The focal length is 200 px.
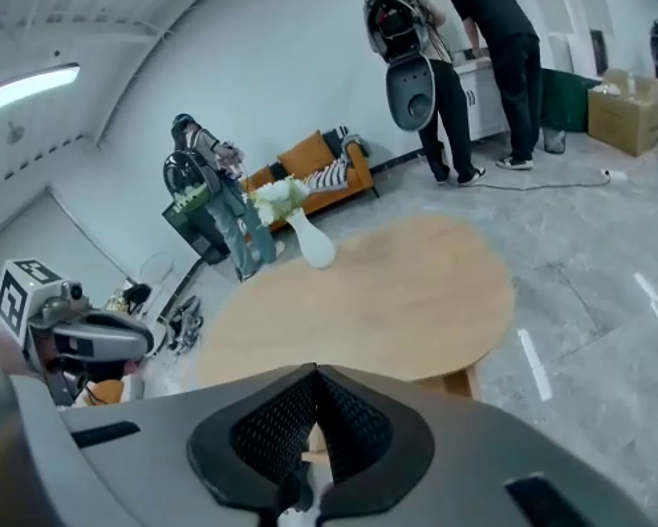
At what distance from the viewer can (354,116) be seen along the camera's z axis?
1.77 meters

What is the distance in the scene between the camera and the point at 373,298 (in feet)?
1.58

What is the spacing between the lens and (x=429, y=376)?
0.992 feet

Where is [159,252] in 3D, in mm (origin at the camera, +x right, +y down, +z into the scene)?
(-2496, -176, 2414)

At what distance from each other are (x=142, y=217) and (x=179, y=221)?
0.86 m

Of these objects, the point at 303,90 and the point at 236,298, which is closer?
the point at 236,298

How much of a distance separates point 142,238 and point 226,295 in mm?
1852

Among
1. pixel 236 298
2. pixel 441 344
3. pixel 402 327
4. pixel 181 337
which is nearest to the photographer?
pixel 441 344

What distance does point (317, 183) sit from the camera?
1.67 metres

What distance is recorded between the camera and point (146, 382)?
4.692 feet

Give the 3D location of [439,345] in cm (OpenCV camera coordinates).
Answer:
(20.6, 15.0, 33.1)

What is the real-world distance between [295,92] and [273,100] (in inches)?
9.01

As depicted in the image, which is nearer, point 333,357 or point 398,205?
point 333,357

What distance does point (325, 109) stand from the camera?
173.6 centimetres

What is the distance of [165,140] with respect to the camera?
1824 millimetres

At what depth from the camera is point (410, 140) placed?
74.26 inches

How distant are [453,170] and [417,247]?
1.43m

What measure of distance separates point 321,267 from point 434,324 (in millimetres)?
391

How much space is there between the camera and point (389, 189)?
1779 millimetres

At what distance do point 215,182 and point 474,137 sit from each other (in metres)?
2.17

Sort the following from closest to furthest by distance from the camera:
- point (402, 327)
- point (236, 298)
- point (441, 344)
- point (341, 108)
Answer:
1. point (441, 344)
2. point (402, 327)
3. point (236, 298)
4. point (341, 108)

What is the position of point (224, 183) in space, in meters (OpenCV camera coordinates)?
(-0.766, -0.598, 1.327)

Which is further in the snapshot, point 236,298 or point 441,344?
point 236,298
